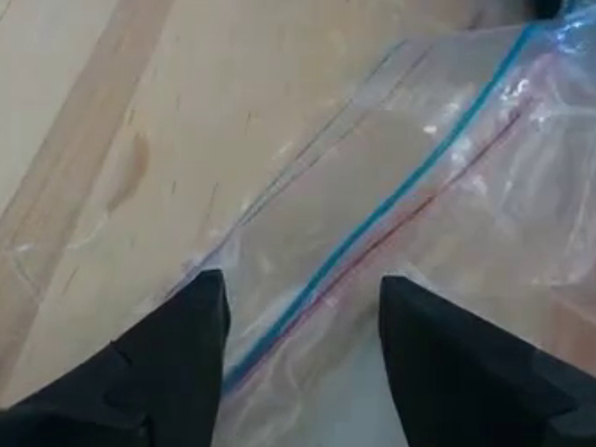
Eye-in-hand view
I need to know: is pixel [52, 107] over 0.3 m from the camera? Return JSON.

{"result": false}

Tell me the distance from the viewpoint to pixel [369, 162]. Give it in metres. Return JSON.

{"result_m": 0.128}

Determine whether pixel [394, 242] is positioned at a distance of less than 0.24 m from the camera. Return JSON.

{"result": true}

